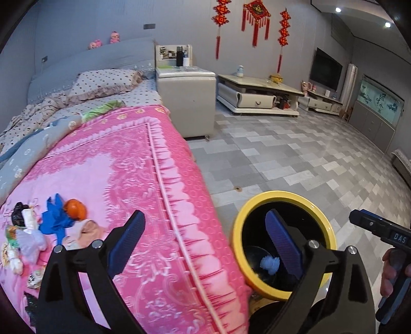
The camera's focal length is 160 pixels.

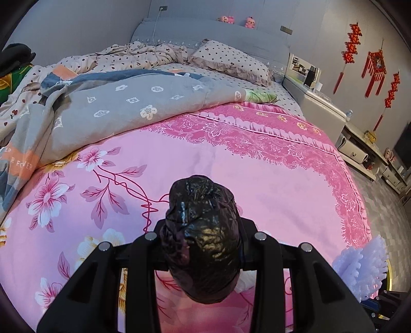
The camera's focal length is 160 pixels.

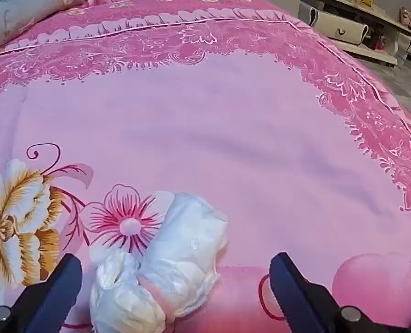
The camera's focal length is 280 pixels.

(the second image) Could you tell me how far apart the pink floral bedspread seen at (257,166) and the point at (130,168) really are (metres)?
0.25
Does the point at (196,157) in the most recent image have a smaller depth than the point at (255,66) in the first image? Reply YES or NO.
YES
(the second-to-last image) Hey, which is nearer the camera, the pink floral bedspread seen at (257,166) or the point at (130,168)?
point at (130,168)
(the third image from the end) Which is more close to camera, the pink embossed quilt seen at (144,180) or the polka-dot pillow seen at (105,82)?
pink embossed quilt
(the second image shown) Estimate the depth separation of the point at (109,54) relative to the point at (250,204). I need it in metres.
0.72
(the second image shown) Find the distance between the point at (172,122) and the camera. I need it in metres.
0.40
